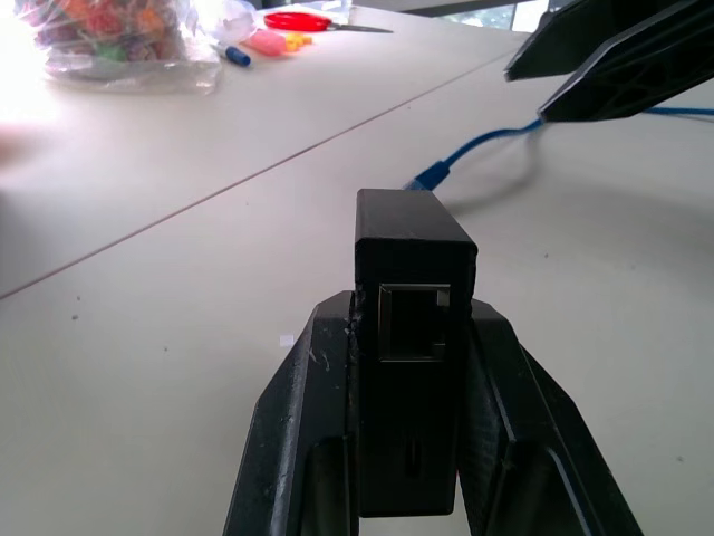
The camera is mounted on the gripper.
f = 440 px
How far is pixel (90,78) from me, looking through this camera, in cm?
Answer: Approximately 38.3 cm
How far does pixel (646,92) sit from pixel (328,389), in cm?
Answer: Approximately 13.4 cm
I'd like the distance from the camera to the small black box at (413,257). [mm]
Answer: Approximately 72 mm
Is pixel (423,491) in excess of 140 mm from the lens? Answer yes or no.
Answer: No
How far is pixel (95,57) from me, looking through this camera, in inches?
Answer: Approximately 15.2 in
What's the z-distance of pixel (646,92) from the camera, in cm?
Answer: Approximately 13.1 cm
